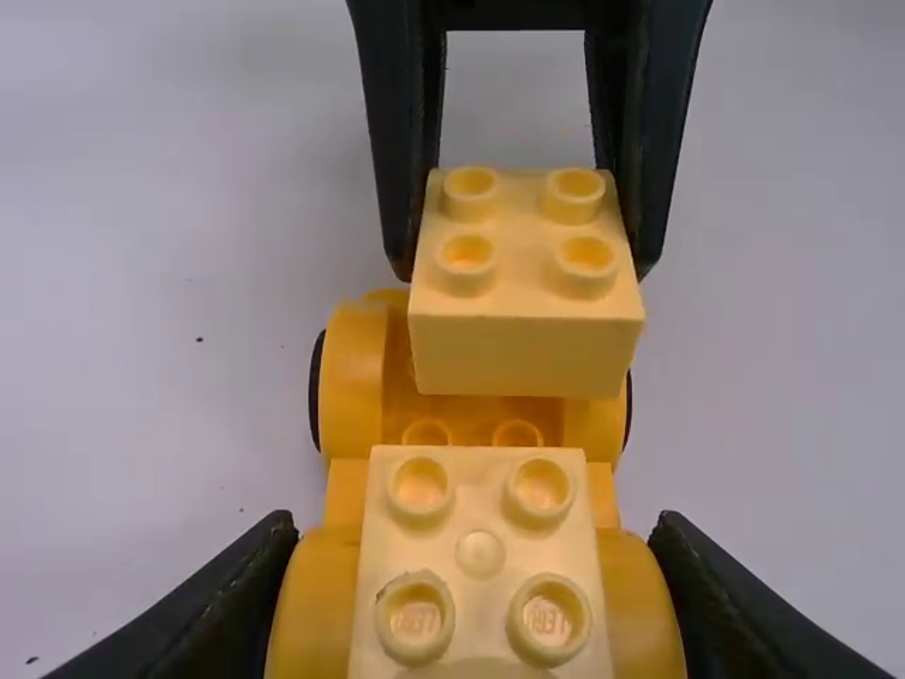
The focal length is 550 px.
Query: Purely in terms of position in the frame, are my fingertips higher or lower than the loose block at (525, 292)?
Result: The fingertips are lower in the frame.
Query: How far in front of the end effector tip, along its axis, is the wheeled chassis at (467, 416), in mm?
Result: 19 mm forward.
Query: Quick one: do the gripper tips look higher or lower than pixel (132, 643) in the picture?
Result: The gripper tips are higher in the picture.
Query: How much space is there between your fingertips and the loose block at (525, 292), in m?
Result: It's 0.046 m.
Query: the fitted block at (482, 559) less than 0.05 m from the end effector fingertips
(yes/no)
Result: yes
